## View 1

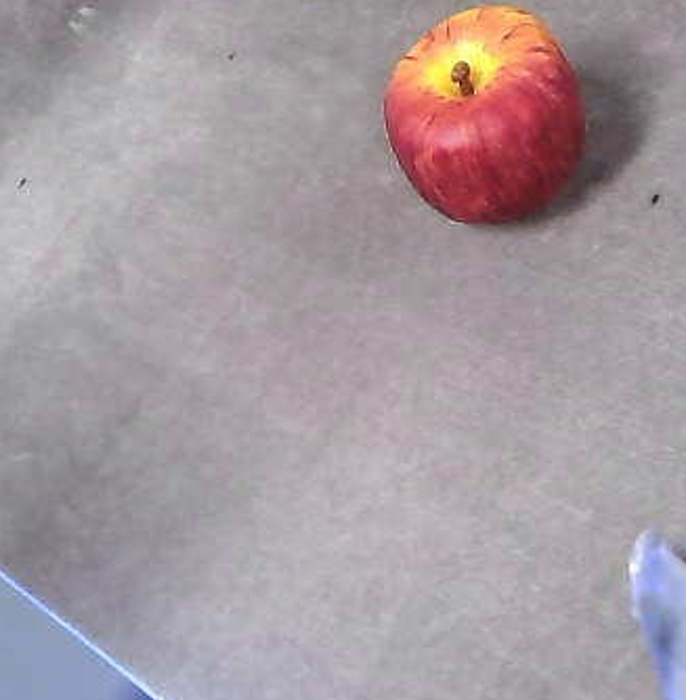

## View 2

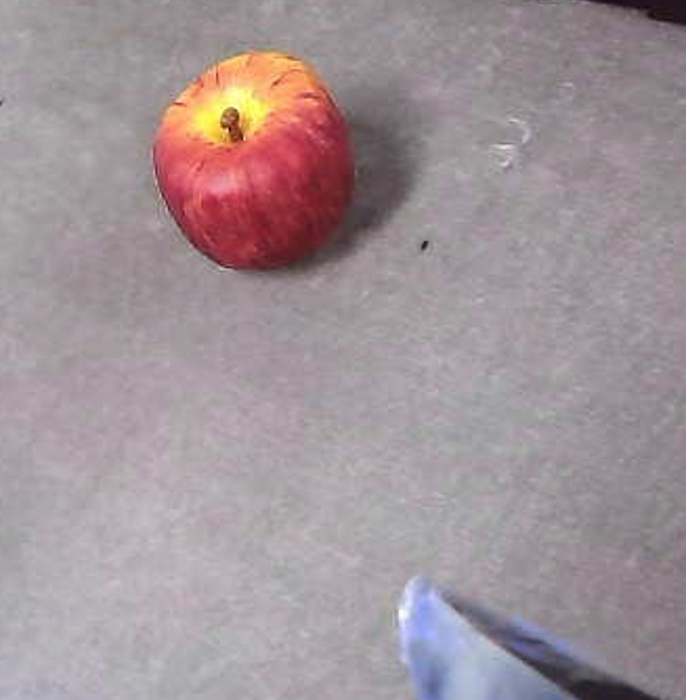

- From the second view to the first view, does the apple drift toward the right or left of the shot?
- right
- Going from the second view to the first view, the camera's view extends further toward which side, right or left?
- left
